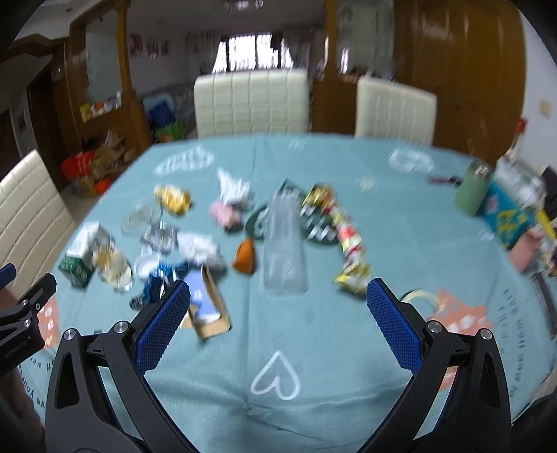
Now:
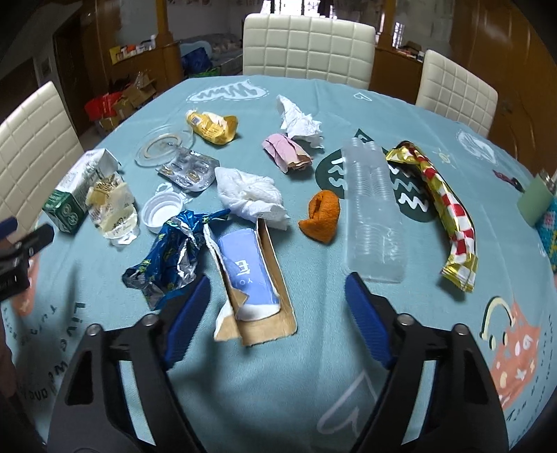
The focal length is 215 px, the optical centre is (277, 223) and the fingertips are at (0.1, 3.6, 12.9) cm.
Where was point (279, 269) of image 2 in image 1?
[217, 292]
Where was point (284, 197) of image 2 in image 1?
[222, 247]
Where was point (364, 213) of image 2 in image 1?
[271, 251]
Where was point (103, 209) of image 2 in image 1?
[107, 267]
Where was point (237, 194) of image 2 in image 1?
[190, 250]
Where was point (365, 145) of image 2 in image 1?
[283, 196]
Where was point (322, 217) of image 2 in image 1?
[240, 258]
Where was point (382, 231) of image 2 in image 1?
[283, 261]
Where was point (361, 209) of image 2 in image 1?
[269, 248]
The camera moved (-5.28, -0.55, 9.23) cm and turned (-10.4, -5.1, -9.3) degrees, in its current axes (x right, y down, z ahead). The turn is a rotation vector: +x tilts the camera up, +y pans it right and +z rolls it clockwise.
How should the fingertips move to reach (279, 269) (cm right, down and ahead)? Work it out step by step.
Match in image 1: (217, 292)
Lens distortion: too large to triangulate
Depth ≈ 13.7 cm
Right of the camera = (x - centre x) * depth / focal length = (279 - 277) * 13.7 / 215 = 0.1 cm
Down from the camera = (y - centre y) * depth / focal length = (269 - 223) * 13.7 / 215 = 2.9 cm
Offset = (right, down, depth) - fingertips = (0.1, 2.9, 13.7) - (0.1, 3.6, 12.9) = (0.0, -0.7, 0.8) cm
Between the fingers? maybe
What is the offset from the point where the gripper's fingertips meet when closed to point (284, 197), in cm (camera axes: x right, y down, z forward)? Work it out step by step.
Match in image 1: (222, 247)
Lens distortion: small
Without the rotation = (222, 247) rotated by (10.4, 5.1, 9.3) degrees = (242, 200)
Disparity in x = 242 - 284 = -42 px
Pixels from centre = 242 - 277 = -35 px
Depth = (focal length * move right - pixels from centre * move ahead) / disparity = (215 * (-5.28) - (-35) * 9.23) / (-42) = (-1135.2 - (-323.05)) / (-42) = -812.15 / (-42) = 19.3 cm
Right of the camera = (x - centre x) * depth / focal length = (284 - 277) * 19.3 / 215 = 0.6 cm
Down from the camera = (y - centre y) * depth / focal length = (197 - 223) * 19.3 / 215 = -2.3 cm
Offset = (right, down, depth) - fingertips = (0.6, -2.3, 19.3) - (0.1, 3.6, 12.9) = (0.5, -5.9, 6.4) cm
Between the fingers? no
